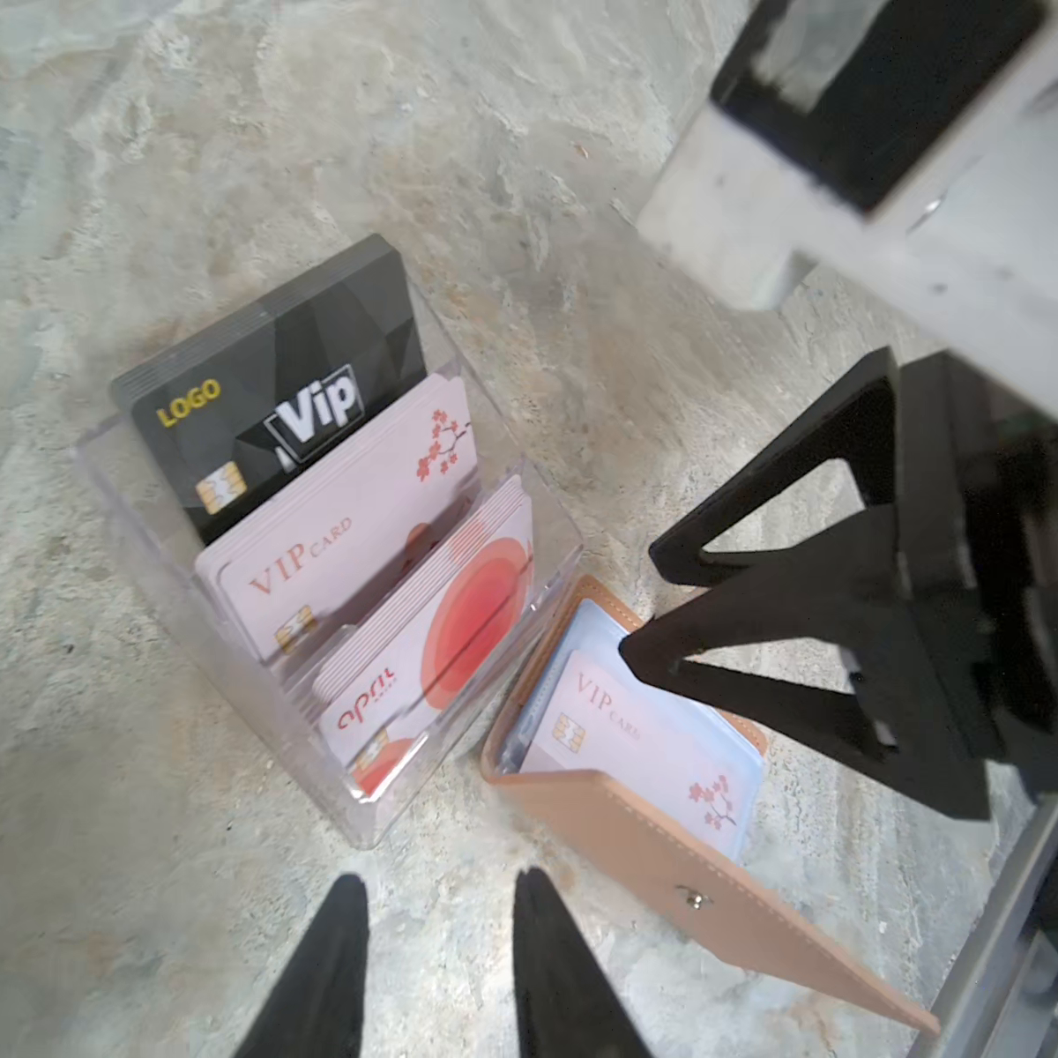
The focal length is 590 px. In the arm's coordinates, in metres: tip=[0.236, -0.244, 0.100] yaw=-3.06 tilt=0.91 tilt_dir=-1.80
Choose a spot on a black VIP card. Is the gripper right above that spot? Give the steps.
Black VIP card: pixel (271, 383)
Where the gripper would land: (332, 855)
Gap right in the image ≈ -0.034 m
Gap up in the image ≈ 0.102 m
Image right, in the arm's axes = (cos(yaw), sin(yaw)) = (cos(-3.06), sin(-3.06)) = (-0.997, -0.082)
Image up, in the arm's axes = (-sin(yaw), cos(yaw)) = (0.082, -0.997)
Move = gap right * image right + gap up * image up = -0.034 * (-0.997, -0.082) + 0.102 * (0.082, -0.997) = (0.042, -0.099) m
Goal = tip + move = (0.236, -0.244) + (0.042, -0.099) = (0.278, -0.343) m
Length of the move = sqrt(0.042^2 + (-0.099)^2) = 0.108 m
Lined up (within 0.02 m)? 0.108 >= 0.02, so no
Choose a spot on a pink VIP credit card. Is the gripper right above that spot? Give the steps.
Pink VIP credit card: pixel (306, 563)
Where the gripper would land: (332, 855)
Gap right in the image ≈ -0.020 m
Gap up in the image ≈ 0.065 m
Image right, in the arm's axes = (cos(yaw), sin(yaw)) = (cos(-3.06), sin(-3.06)) = (-0.997, -0.082)
Image up, in the arm's axes = (-sin(yaw), cos(yaw)) = (0.082, -0.997)
Move = gap right * image right + gap up * image up = -0.020 * (-0.997, -0.082) + 0.065 * (0.082, -0.997) = (0.025, -0.063) m
Goal = tip + move = (0.236, -0.244) + (0.025, -0.063) = (0.261, -0.307) m
Length of the move = sqrt(0.025^2 + (-0.063)^2) = 0.068 m
Lined up (within 0.02 m)? 0.068 >= 0.02, so no
